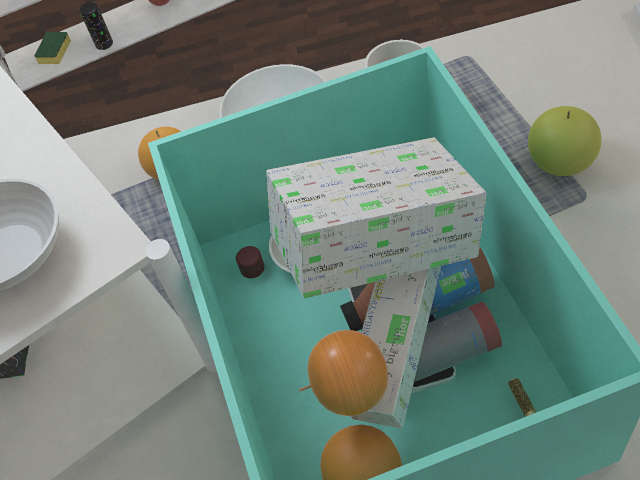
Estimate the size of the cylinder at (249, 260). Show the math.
Real size ≈ 3.5 cm
Opposite edges: (245, 247), (255, 277)
Apparent size = √((255 - 245)² + (277 - 247)²) = 32 px
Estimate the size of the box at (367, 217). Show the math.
Real size ≈ 19.0 cm
Opposite edges: (272, 236), (485, 194)
Apparent size = √((485 - 272)² + (236 - 194)²) = 217 px
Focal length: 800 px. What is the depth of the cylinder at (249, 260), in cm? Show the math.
Distance from the camera = focal length × real size / apparent size = 800 × 3.5 / 32 = 87.5 cm
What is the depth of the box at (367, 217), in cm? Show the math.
Distance from the camera = focal length × real size / apparent size = 800 × 19.0 / 217 = 70.0 cm
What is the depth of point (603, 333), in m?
0.62
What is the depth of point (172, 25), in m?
2.34
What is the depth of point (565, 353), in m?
0.72
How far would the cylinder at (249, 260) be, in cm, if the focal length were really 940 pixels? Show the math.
Distance from the camera = focal length × real size / apparent size = 940 × 3.5 / 32 = 102.8 cm
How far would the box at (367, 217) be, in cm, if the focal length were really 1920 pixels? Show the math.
Distance from the camera = focal length × real size / apparent size = 1920 × 19.0 / 217 = 168.1 cm
